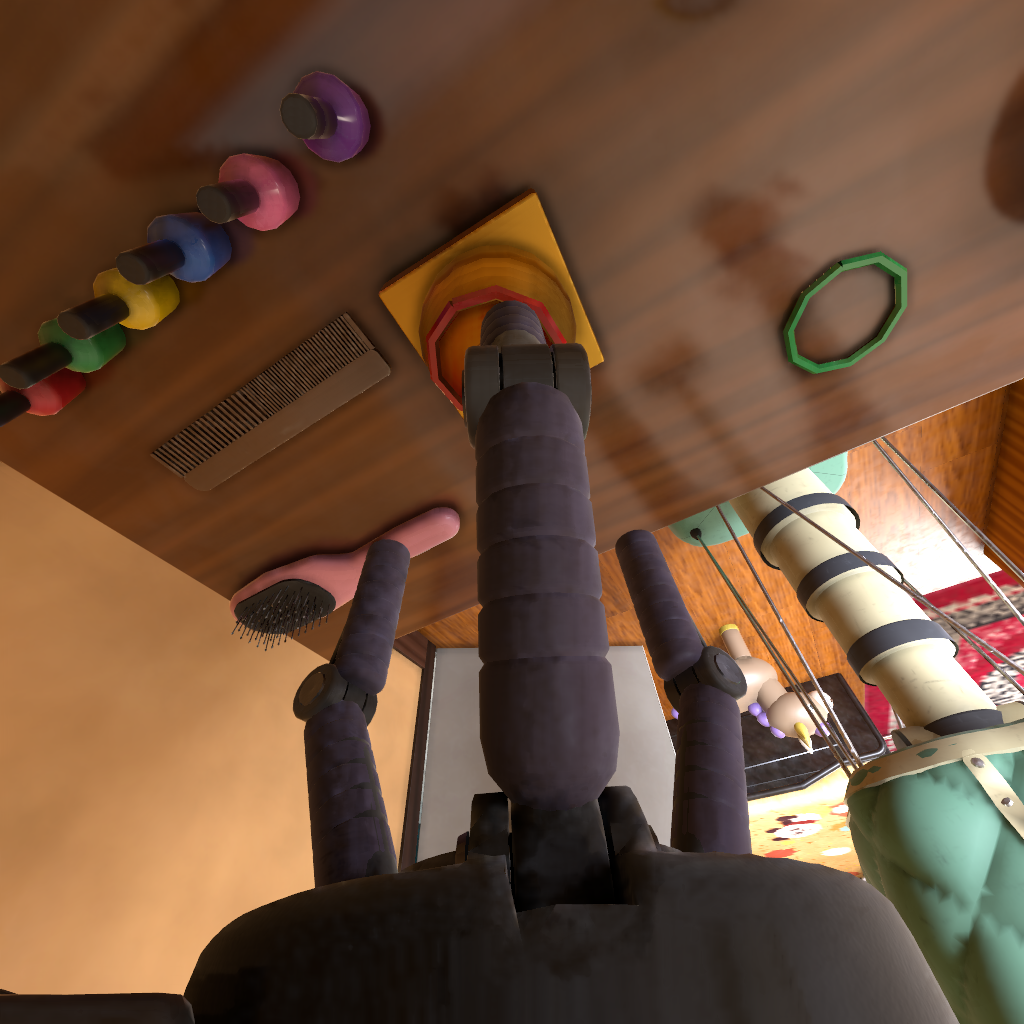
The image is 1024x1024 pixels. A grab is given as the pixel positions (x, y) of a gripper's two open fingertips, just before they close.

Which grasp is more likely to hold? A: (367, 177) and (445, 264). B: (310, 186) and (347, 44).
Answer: B

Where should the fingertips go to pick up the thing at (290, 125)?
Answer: [[317, 54], [336, 172]]

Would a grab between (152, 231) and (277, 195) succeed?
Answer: No

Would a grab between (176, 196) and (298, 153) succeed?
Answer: Yes

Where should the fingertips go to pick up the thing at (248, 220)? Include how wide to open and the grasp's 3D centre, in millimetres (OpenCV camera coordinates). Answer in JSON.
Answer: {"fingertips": [[226, 144], [272, 240]], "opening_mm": 34, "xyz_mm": [-110, -133, 188]}

